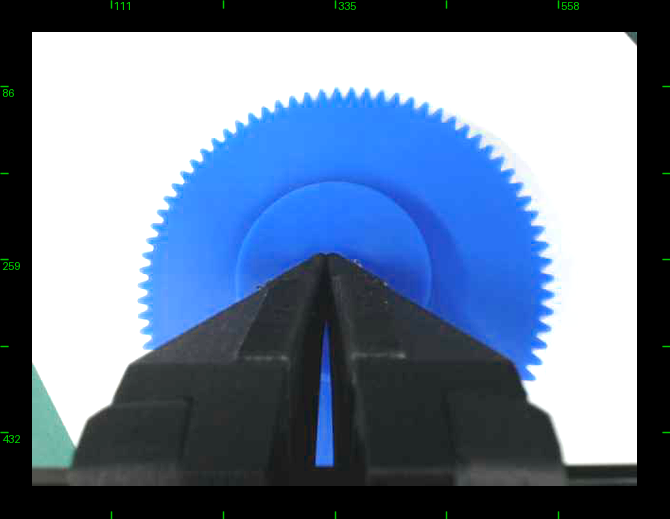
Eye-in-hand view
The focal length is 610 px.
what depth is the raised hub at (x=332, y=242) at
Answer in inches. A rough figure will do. roughly 7 inches
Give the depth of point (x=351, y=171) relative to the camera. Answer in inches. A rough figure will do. roughly 7 inches
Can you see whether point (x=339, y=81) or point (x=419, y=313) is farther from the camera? point (x=339, y=81)
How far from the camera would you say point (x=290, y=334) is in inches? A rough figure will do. roughly 4 inches
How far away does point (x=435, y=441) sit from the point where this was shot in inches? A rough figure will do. roughly 3 inches
